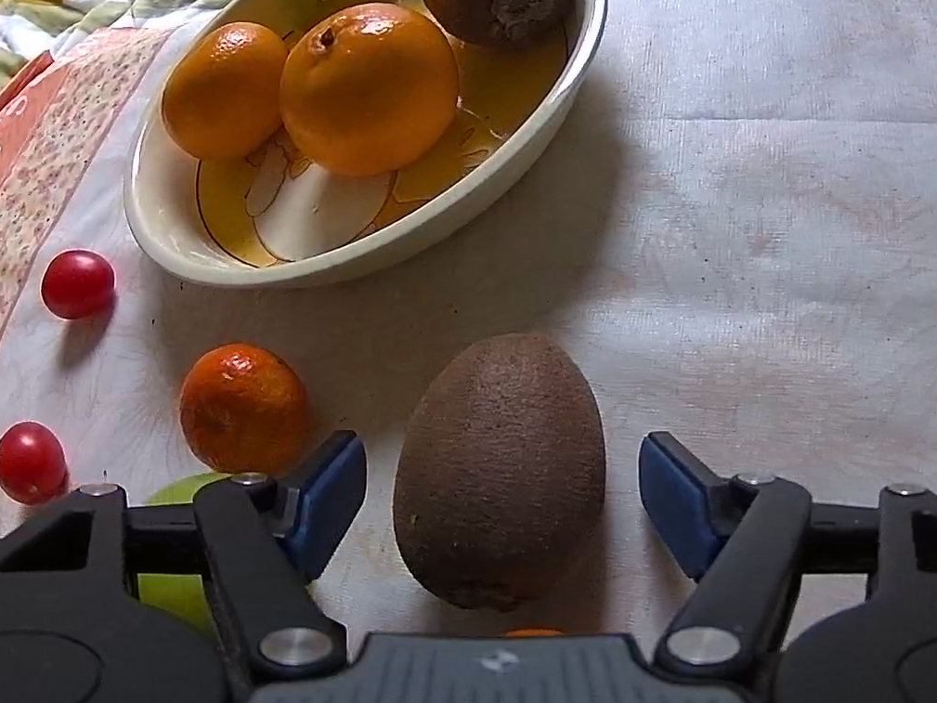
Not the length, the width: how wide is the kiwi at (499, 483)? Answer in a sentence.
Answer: For the kiwi at (499, 483), the width is 4 cm.
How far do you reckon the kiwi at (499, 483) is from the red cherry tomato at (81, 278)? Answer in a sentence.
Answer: As the crow flies, the kiwi at (499, 483) to the red cherry tomato at (81, 278) is 23 cm.
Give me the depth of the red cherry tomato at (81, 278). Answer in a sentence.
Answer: The distance from the camera to the red cherry tomato at (81, 278) is 26 cm.
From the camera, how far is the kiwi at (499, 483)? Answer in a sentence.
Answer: From the viewpoint of this photo, the kiwi at (499, 483) is 12 cm away.
